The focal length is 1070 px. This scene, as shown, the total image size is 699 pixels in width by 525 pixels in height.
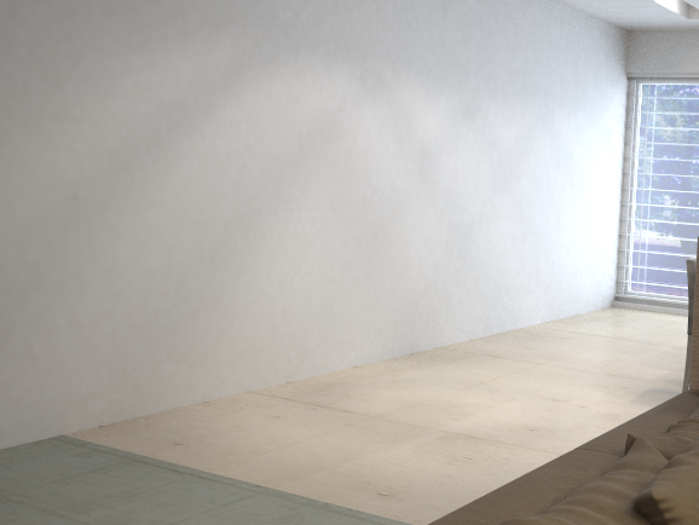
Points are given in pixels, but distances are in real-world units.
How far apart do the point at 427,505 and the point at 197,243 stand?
180cm

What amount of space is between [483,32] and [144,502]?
4.41 meters

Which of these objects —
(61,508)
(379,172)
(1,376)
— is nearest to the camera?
(61,508)

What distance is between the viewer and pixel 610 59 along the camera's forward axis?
904cm

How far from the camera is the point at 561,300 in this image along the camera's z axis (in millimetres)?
8592

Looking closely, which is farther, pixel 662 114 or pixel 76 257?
pixel 662 114

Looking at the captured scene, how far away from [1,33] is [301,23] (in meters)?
1.82

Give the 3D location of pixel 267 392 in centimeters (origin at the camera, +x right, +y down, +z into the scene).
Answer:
(-39, 63, 537)

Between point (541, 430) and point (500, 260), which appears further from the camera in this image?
point (500, 260)

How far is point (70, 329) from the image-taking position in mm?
4395

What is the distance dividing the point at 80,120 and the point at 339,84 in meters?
1.80

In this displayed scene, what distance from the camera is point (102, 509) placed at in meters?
3.56

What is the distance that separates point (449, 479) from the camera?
13.3 feet

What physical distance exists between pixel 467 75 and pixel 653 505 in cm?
556

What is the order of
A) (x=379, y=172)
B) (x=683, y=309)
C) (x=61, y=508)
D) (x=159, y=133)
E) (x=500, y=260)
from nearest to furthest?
(x=61, y=508) < (x=159, y=133) < (x=379, y=172) < (x=500, y=260) < (x=683, y=309)

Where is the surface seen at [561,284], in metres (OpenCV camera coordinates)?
(1.71, 0.18, 8.56)

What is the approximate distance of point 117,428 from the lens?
4.56 metres

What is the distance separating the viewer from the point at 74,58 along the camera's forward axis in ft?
13.9

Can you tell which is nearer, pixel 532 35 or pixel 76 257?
pixel 76 257

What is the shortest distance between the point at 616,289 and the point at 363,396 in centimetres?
486

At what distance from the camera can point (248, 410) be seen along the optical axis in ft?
16.3

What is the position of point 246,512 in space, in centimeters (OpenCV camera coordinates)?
(-33, 80, 359)

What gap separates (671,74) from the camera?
9.21 m
